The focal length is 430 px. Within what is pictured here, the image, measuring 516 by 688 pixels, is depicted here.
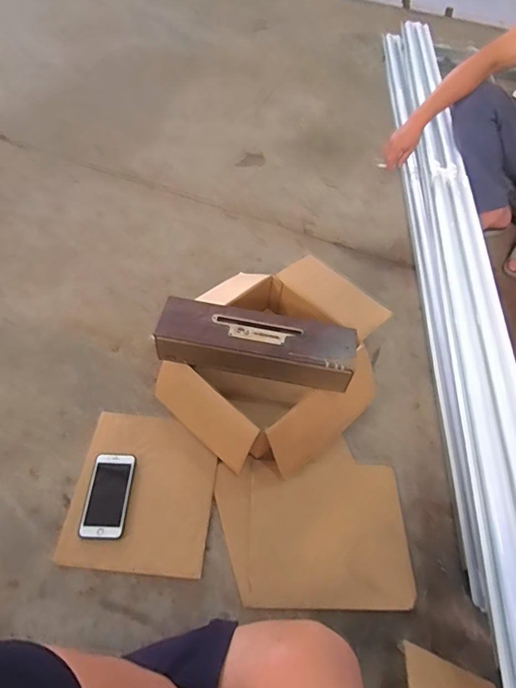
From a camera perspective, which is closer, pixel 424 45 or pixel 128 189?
pixel 128 189

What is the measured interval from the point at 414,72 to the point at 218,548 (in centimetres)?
219.6

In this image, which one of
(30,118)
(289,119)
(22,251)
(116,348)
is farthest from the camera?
(289,119)

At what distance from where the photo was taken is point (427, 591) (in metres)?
0.78

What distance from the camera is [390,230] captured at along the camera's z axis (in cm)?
141.4

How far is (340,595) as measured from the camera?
2.525ft

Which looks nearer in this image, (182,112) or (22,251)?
(22,251)

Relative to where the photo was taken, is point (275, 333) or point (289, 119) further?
point (289, 119)

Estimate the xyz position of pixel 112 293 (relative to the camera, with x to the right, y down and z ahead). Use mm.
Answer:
(-396, -138, 1160)

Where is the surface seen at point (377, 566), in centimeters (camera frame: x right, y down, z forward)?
(22.0, 40.9, 78.7)

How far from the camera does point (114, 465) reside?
2.785 ft

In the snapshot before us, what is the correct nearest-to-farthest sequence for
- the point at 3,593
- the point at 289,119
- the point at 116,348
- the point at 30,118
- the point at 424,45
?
the point at 3,593
the point at 116,348
the point at 30,118
the point at 289,119
the point at 424,45

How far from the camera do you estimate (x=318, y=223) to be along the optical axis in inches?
53.56

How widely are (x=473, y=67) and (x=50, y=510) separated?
1540 mm

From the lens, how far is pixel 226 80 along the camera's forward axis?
1.90 meters

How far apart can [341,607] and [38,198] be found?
1.40m

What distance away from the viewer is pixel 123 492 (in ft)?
2.71

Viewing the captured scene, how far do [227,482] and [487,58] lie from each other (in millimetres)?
1335

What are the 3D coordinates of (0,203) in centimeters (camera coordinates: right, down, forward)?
(-84.4, -46.0, 139.9)

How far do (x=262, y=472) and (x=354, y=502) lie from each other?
0.19 m

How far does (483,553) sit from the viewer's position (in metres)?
0.66

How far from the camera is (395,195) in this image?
1527mm

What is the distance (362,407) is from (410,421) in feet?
0.45
